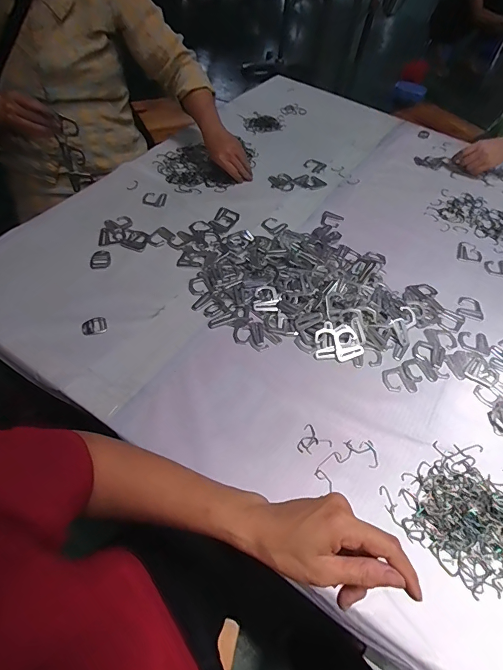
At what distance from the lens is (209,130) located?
0.95m

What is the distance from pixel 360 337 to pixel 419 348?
4.22 inches

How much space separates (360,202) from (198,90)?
0.49m

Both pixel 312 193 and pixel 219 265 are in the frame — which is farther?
pixel 312 193

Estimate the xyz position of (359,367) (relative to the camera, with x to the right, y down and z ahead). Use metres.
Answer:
(0.181, 0.055, 0.643)

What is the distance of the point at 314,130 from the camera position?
1.17 meters

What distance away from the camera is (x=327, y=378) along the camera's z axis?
0.63m

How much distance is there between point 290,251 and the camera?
76.7 cm

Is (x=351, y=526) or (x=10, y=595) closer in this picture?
(x=10, y=595)

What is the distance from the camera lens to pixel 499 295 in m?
0.78

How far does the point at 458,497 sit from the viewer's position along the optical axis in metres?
0.52

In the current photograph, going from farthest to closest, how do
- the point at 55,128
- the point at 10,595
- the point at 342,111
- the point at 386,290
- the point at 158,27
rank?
the point at 342,111, the point at 158,27, the point at 55,128, the point at 386,290, the point at 10,595

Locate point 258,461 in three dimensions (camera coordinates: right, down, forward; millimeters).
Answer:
(9, 178, 541)

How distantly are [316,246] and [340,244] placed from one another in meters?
0.06

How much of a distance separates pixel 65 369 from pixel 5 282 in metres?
0.25

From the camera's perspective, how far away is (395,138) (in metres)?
1.16

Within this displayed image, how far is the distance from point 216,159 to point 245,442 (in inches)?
26.58

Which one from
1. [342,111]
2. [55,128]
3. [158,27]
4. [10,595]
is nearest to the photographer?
[10,595]

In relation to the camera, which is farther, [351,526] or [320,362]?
[320,362]

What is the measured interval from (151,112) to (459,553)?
160.0 centimetres

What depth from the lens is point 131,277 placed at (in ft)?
2.41

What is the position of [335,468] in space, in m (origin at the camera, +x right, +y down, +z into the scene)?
(0.117, 0.188, 0.540)

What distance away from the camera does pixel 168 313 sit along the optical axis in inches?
26.92
